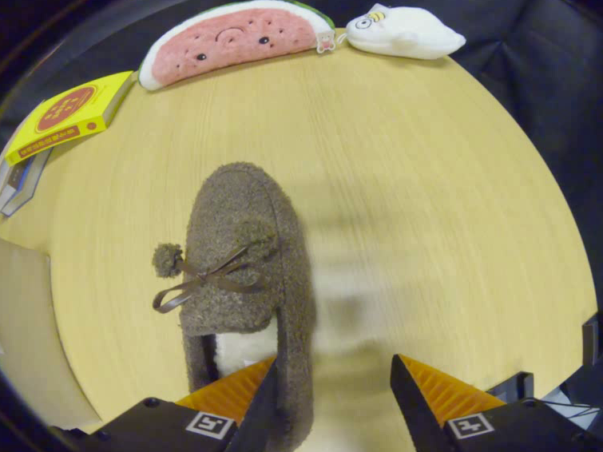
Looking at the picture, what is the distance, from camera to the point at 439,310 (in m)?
0.183

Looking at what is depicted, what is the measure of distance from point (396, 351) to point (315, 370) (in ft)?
0.223

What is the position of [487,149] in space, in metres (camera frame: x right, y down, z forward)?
(0.223, -0.118, 0.246)

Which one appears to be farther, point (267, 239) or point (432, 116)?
point (432, 116)

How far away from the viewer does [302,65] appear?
0.328m

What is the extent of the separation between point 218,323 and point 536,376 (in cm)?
31.4

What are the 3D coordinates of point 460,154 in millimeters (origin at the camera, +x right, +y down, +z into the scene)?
(175, -100, 243)

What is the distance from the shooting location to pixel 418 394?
0.080 metres

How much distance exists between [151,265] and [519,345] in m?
0.371

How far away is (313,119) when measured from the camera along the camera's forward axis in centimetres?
27.2

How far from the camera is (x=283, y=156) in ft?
0.827

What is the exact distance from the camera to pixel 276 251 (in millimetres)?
142

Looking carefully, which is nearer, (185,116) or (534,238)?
(534,238)

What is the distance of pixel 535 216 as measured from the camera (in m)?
0.207

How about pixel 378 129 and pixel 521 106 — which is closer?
pixel 378 129

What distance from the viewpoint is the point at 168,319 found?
193 millimetres

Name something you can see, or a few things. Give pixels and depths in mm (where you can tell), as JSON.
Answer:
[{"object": "yellow box", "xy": [69, 114]}, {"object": "brown fuzzy shoe", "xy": [245, 267], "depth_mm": 130}, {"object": "watermelon plush", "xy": [233, 40]}, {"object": "white plush", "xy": [405, 33]}, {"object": "wooden table", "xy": [437, 220], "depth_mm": 214}]

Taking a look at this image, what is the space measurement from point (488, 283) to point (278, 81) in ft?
1.264
